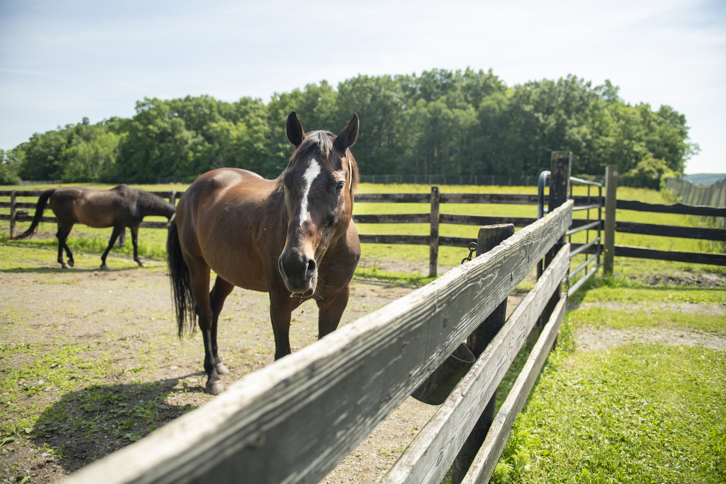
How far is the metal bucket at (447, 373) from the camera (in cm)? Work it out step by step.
Edge pixels: (471, 351), (422, 402)
Real size ≈ 31.5 cm
Size in pixels = √((471 - 422)² + (402 - 351)²) = 71 px
Focal length ≈ 380 px
Distance = focal length · real size / size in pixels = 380 · 31.5 / 71 = 168.6 cm
